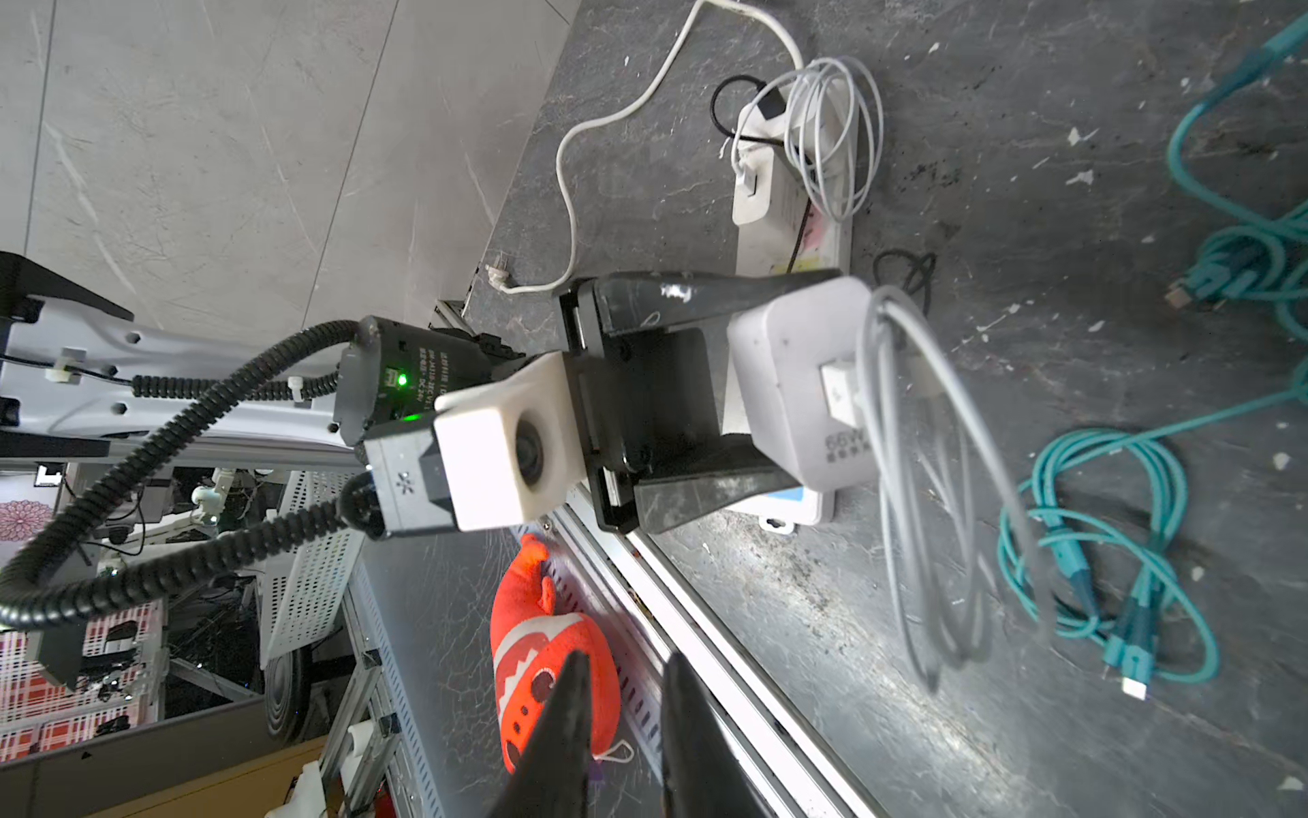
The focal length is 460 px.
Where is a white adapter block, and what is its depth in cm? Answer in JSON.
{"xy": [797, 333], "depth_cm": 11.7}
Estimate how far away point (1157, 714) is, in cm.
21.7
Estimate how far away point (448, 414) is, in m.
0.117
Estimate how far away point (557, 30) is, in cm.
68.4
